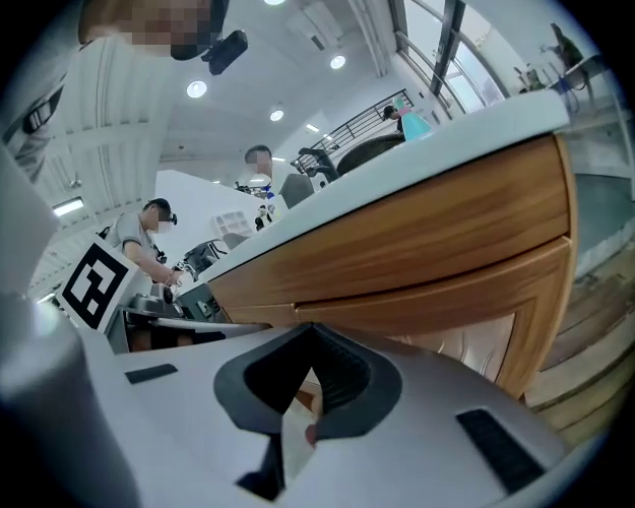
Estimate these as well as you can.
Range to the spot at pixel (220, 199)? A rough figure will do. Around 3.78 m
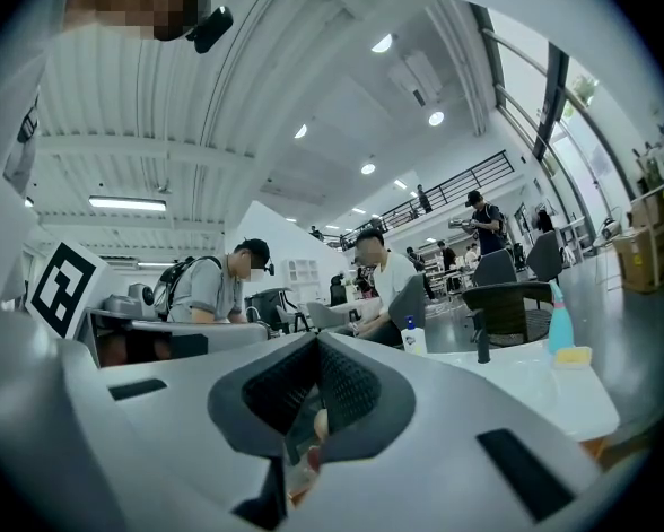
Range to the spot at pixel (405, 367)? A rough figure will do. Around 0.07 m
